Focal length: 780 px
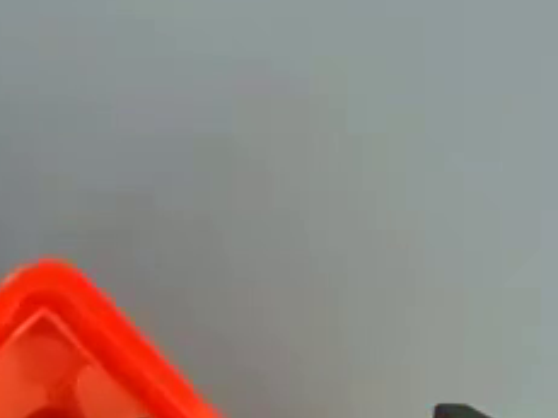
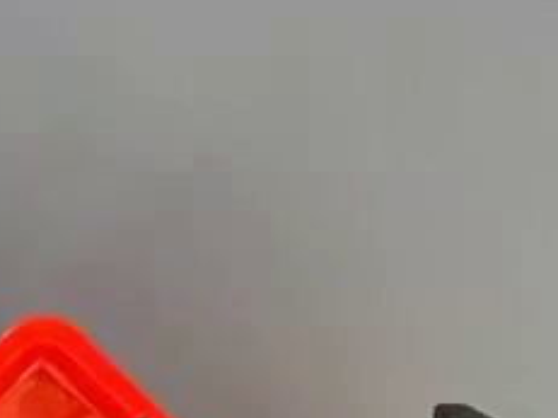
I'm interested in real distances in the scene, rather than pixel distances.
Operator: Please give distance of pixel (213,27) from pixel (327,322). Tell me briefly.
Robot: About 8.4 centimeters, straight-line.
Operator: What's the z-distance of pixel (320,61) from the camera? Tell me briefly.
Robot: 21.2 centimeters or so.
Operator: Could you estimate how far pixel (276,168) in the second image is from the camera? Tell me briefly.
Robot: Estimated at 21.0 centimeters.
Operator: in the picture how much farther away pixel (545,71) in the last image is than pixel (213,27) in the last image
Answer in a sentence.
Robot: That's about 3.1 centimeters.
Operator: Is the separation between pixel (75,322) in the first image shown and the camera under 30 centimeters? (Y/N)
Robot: Y
